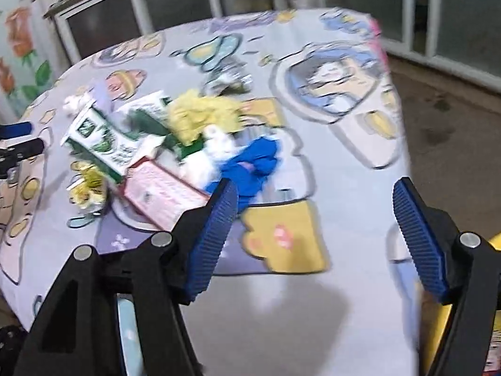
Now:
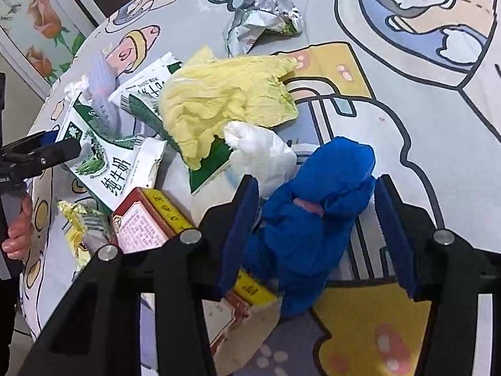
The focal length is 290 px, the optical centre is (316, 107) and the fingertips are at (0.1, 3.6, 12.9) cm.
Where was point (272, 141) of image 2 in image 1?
[229, 137]
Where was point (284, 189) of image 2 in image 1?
[233, 158]
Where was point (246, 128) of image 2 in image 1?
[217, 128]
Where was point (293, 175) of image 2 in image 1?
[237, 156]
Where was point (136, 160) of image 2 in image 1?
[141, 146]
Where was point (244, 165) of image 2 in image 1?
[214, 146]
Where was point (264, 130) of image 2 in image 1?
[226, 131]
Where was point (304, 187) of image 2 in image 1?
[245, 156]
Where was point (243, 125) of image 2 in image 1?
[216, 127]
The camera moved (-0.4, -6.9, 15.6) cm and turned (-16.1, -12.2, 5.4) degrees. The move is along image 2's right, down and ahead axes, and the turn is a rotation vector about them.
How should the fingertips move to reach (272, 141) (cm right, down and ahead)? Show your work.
In image 1: (229, 137)
Lens distortion: small
Without the rotation = (229, 137) rotated by (16.1, 12.2, -5.4) degrees = (292, 60)
Parallax in y = 60 - 141 = -81 px
Pixels from centre = 60 - 107 = -47 px
Depth = (focal length * move down - pixels from centre * move ahead) / parallax = (290 * (-6.9) - (-47) * 15.6) / (-81) = (-2001 - (-733.2)) / (-81) = -1267.8 / (-81) = 15.7 cm
Right of the camera = (x - centre x) * depth / focal length = (272 - 316) * 15.7 / 290 = -2.4 cm
Down from the camera = (y - centre y) * depth / focal length = (141 - 107) * 15.7 / 290 = 1.8 cm
Offset = (right, down, depth) - fingertips = (-2.4, 1.8, 15.7) - (0.1, 3.6, 12.9) = (-2.5, -1.8, 2.8) cm
Between the fingers? no
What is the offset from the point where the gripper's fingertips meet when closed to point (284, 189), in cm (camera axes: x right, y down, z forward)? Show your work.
In image 1: (233, 158)
Lens distortion: small
Without the rotation = (233, 158) rotated by (16.1, 12.2, -5.4) degrees = (299, 80)
Parallax in y = 80 - 189 = -109 px
Pixels from centre = 80 - 107 = -27 px
Depth = (focal length * move down - pixels from centre * move ahead) / parallax = (290 * (-6.9) - (-27) * 15.6) / (-109) = (-2001 - (-421.2)) / (-109) = -1579.8 / (-109) = 14.5 cm
Right of the camera = (x - centre x) * depth / focal length = (284 - 316) * 14.5 / 290 = -1.6 cm
Down from the camera = (y - centre y) * depth / focal length = (189 - 107) * 14.5 / 290 = 4.1 cm
Offset = (right, down, depth) - fingertips = (-1.6, 4.1, 14.5) - (0.1, 3.6, 12.9) = (-1.7, 0.5, 1.6) cm
Between the fingers? maybe
